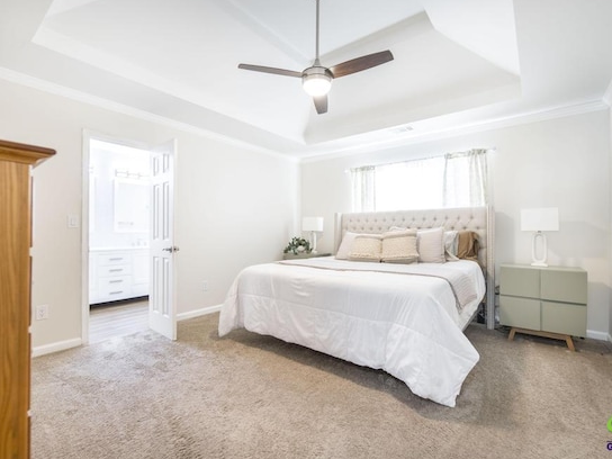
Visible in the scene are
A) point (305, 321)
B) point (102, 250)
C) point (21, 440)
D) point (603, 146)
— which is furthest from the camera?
point (102, 250)

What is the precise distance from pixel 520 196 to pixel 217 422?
12.4ft

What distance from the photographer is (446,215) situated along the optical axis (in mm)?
3985

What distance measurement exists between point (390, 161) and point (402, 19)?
2.01m

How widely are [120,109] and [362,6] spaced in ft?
8.75

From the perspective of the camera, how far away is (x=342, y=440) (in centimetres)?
166

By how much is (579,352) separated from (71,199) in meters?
4.94

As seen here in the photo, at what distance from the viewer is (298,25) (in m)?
2.97

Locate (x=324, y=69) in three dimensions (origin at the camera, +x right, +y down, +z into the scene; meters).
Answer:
(0.14, -1.19, 2.32)

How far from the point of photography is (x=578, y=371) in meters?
2.39

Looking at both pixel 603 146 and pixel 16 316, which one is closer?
pixel 16 316

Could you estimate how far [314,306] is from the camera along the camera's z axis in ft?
8.44

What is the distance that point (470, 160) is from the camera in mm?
3879

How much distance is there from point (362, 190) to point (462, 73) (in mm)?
2056

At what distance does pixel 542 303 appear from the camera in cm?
297

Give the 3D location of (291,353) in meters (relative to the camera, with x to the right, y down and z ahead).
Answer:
(-0.12, 1.11, 2.81)

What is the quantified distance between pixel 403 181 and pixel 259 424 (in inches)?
145

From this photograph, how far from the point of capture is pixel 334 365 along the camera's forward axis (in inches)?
101

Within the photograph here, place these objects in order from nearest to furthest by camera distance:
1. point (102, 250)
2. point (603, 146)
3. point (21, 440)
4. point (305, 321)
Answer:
point (21, 440) < point (305, 321) < point (603, 146) < point (102, 250)

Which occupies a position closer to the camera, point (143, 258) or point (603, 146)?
point (603, 146)

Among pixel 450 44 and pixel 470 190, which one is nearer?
pixel 450 44

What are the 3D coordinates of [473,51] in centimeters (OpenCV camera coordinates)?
(167, -178, 307)

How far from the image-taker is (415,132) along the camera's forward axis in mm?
4195
